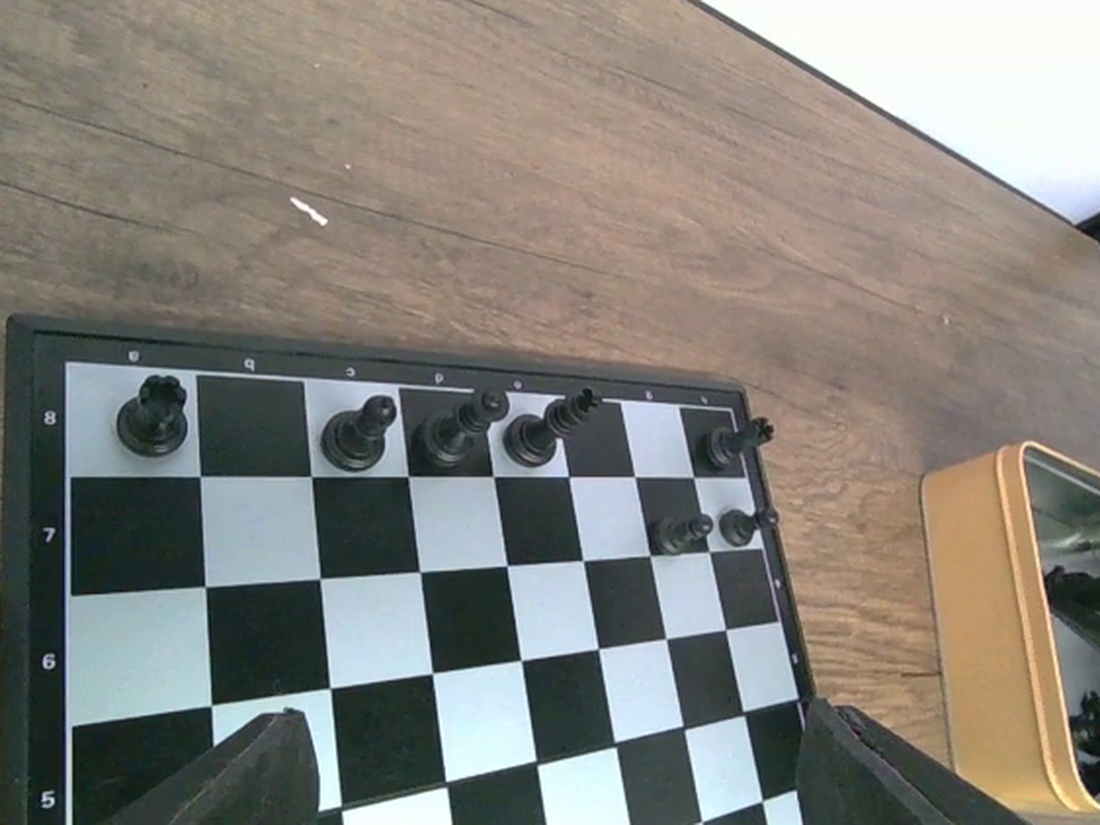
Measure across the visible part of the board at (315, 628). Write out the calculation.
Physical size ~ 27.9 cm
Endpoints: (3, 623), (802, 638)
Apparent size = sqrt((802 - 3)**2 + (638 - 623)**2) = 799 px
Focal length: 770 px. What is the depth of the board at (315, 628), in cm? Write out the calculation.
Depth = focal length * physical size / apparent size = 770 * 27.9 / 799 = 26.9 cm
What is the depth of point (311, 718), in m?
0.212
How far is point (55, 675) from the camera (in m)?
0.185
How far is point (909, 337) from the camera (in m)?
0.482
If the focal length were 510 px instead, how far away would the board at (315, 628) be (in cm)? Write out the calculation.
Depth = focal length * physical size / apparent size = 510 * 27.9 / 799 = 17.8 cm
